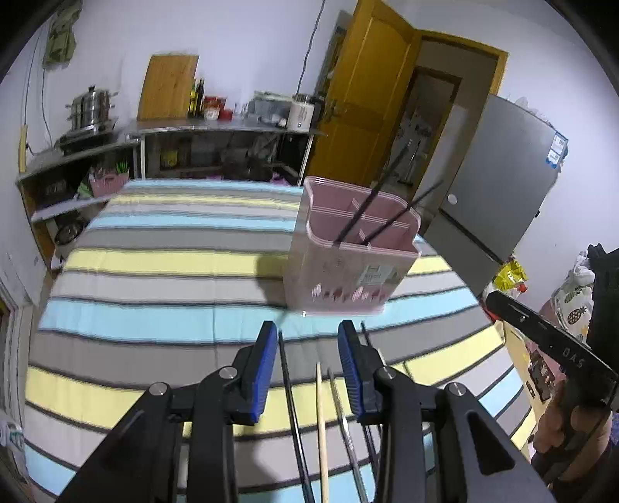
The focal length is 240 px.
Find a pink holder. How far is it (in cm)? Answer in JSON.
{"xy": [348, 255], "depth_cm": 24.7}
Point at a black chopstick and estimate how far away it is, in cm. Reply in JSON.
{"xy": [288, 390], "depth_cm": 21.8}
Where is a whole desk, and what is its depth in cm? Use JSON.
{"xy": [162, 271], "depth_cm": 28.1}
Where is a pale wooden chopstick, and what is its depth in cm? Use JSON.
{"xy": [320, 418], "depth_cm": 20.1}
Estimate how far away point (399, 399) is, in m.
0.06
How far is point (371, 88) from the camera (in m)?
1.39
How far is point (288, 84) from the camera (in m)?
1.39
